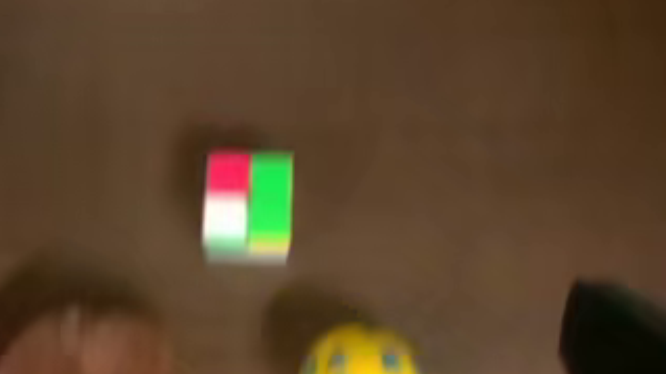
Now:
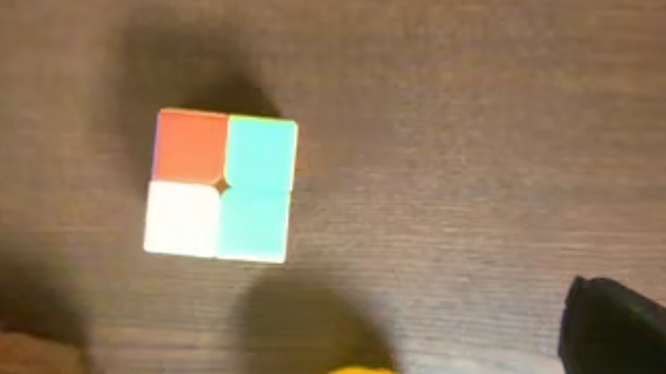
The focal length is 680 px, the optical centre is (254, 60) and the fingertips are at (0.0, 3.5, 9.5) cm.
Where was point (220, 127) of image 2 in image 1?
[246, 160]
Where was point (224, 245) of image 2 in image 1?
[250, 233]
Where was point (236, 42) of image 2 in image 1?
[255, 137]
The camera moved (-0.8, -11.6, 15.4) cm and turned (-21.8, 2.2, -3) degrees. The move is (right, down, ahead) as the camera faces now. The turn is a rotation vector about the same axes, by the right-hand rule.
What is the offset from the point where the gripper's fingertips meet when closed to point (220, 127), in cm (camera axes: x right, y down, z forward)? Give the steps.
In image 1: (246, 160)
Lens distortion: small
Without the rotation = (246, 160) rotated by (21.8, -2.2, 3) degrees = (221, -104)
Disparity in y = -104 - 127 = -231 px
Pixels from centre = -104 - 60 = -164 px
Depth = (focal length * move down - pixels from centre * move ahead) / disparity = (680 * (-11.6) - (-164) * 15.4) / (-231) = (-7888 - (-2525.6)) / (-231) = -5362.4 / (-231) = 23.2 cm
Right of the camera = (x - centre x) * depth / focal length = (220 - 254) * 23.2 / 680 = -1.2 cm
Down from the camera = (y - centre y) * depth / focal length = (127 - 60) * 23.2 / 680 = 2.3 cm
Offset = (right, down, depth) - fingertips = (-1.2, 2.3, 23.2) - (0.0, 3.5, 9.5) = (-1.2, -1.2, 13.7) cm
Is that point where the fingertips would close? no
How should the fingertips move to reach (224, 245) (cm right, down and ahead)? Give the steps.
In image 1: (250, 233)
Lens distortion: small
Without the rotation = (250, 233) rotated by (21.8, -2.2, 3) degrees = (222, -31)
Disparity in y = -31 - 245 = -276 px
Pixels from centre = -31 - 60 = -91 px
Depth = (focal length * move down - pixels from centre * move ahead) / disparity = (680 * (-11.6) - (-91) * 15.4) / (-276) = (-7888 - (-1401.4)) / (-276) = -6486.6 / (-276) = 23.5 cm
Right of the camera = (x - centre x) * depth / focal length = (224 - 254) * 23.5 / 680 = -1.0 cm
Down from the camera = (y - centre y) * depth / focal length = (245 - 60) * 23.5 / 680 = 6.4 cm
Offset = (right, down, depth) - fingertips = (-1.0, 6.4, 23.5) - (0.0, 3.5, 9.5) = (-1.0, 2.9, 14.0) cm
Is that point where the fingertips would close? no
